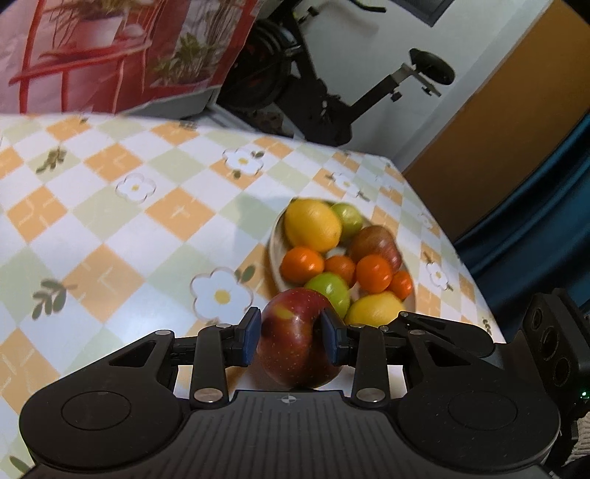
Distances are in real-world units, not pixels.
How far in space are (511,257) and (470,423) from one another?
84.8 centimetres

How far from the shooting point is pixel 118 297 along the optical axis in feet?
0.61

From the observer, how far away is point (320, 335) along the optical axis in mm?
147

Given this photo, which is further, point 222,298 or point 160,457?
point 222,298

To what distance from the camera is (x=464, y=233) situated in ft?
2.81

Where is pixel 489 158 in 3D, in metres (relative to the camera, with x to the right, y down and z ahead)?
(0.635, -0.290, 0.672)

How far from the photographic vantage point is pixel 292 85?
110.8 cm

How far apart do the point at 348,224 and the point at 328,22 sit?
1.36m

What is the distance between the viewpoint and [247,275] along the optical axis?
0.26 meters

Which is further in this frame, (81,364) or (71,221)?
(71,221)

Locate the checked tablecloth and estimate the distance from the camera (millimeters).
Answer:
[110,236], 211 millimeters

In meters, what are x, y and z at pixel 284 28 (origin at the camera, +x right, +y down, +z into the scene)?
(-0.025, -0.985, 0.930)

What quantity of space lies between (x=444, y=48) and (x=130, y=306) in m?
1.51

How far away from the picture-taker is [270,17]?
3.006 ft

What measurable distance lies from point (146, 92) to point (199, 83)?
0.934ft

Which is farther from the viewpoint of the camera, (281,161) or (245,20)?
(245,20)

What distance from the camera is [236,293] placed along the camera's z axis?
24.2cm

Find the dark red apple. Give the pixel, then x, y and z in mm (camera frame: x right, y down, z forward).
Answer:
[297, 336], at (4, 47, 144)

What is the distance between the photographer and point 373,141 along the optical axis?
136.2 cm
